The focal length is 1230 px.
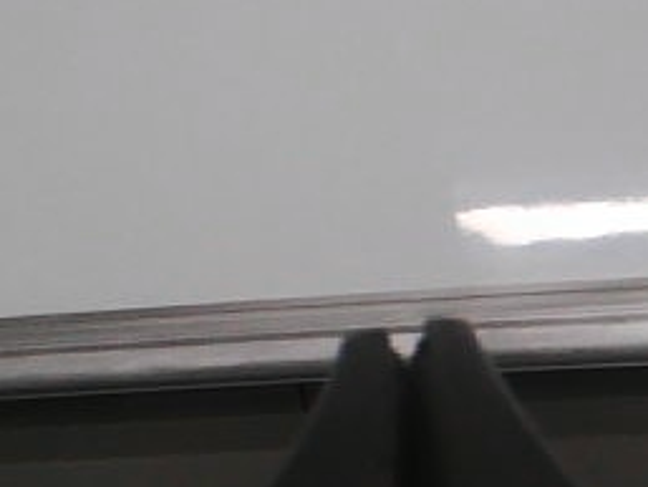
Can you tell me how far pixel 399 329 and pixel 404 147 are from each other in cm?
4.8

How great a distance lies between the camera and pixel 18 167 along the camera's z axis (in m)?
0.355

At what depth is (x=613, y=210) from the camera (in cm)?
31.7

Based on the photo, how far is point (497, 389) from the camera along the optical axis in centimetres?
10.1

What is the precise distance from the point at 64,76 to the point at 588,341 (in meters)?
0.161

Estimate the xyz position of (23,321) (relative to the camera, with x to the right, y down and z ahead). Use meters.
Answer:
(-0.082, 0.021, 0.354)

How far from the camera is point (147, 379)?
340mm

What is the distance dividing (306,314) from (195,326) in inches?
1.21

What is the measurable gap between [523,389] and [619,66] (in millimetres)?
89

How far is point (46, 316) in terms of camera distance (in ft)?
1.158

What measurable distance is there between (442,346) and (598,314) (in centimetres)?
21.6

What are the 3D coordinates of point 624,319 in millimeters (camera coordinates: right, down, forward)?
(76, 19, 315)

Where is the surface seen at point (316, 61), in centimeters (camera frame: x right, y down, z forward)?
(-0.2, -4.9, 33.2)

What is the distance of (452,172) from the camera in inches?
12.85

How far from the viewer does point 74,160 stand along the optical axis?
0.351 metres

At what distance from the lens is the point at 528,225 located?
1.060ft

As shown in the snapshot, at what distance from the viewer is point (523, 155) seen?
0.321 metres
